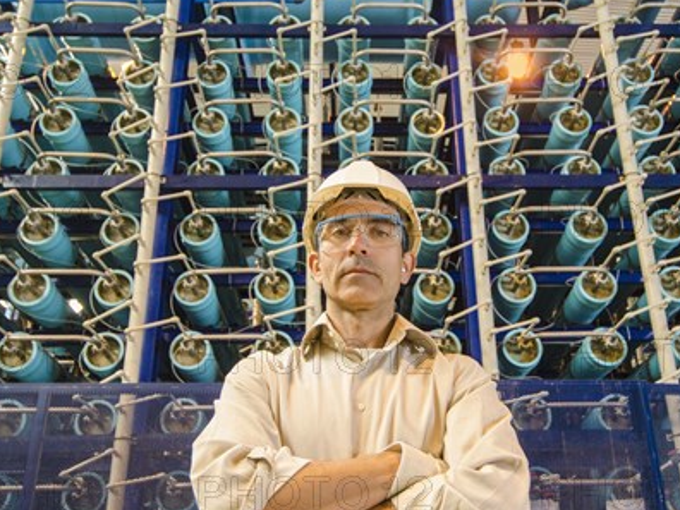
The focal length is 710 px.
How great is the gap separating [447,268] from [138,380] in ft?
5.10

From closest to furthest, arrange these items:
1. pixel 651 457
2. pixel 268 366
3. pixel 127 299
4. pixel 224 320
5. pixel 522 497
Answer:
pixel 522 497
pixel 268 366
pixel 651 457
pixel 127 299
pixel 224 320

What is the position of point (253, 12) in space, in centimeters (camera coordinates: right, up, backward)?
(-46, 129, -381)

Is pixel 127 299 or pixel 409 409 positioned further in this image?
pixel 127 299

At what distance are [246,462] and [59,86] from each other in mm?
2852

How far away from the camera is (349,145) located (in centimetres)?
338

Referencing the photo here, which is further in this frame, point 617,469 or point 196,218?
point 196,218

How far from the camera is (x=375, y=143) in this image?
12.6ft

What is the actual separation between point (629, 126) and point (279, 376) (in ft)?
7.58

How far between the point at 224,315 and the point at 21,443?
1.71m

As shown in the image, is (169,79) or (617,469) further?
(169,79)

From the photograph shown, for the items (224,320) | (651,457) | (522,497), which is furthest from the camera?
(224,320)

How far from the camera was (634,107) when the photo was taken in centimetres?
358

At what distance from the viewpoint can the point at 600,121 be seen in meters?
3.75

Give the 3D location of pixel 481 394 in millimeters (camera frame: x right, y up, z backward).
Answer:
(250, -245, -1237)

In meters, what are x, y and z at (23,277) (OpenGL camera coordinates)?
(-1.33, -0.09, -3.02)

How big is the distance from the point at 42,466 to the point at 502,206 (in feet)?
7.46

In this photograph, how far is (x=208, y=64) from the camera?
3.51m

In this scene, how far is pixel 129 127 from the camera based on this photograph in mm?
3081

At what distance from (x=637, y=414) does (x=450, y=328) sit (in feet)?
3.95

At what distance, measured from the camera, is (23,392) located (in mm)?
2099

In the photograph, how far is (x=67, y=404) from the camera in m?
2.09

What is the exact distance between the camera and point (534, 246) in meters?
3.72
